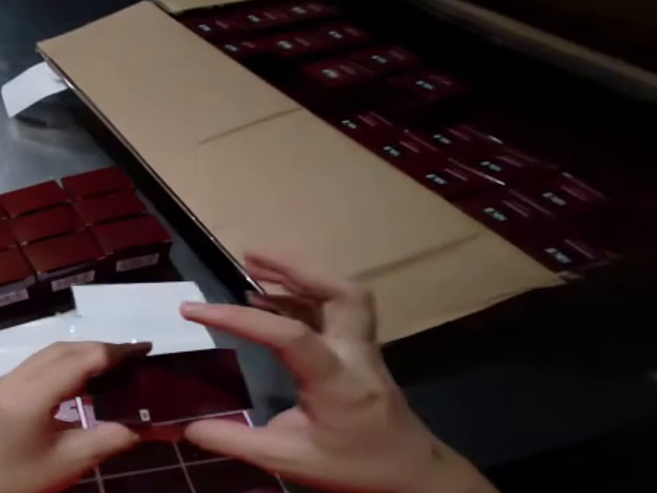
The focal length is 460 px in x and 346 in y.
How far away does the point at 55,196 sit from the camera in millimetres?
386

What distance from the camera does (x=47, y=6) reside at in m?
0.794

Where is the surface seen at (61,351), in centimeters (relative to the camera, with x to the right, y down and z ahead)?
(-11.9, 6.8, 20.4)

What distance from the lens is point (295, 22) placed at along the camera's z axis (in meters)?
0.663

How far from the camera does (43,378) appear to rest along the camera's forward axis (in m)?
0.187

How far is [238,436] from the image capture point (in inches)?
8.39

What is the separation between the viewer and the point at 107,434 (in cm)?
20.4

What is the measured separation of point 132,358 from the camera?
21.7 centimetres

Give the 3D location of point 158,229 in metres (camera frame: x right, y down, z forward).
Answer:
(-0.128, -0.025, 0.395)

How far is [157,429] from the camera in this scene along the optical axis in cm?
22.0

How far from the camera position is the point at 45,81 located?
1.740 ft

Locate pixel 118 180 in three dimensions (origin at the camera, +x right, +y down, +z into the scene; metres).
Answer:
(-0.177, -0.090, 0.425)
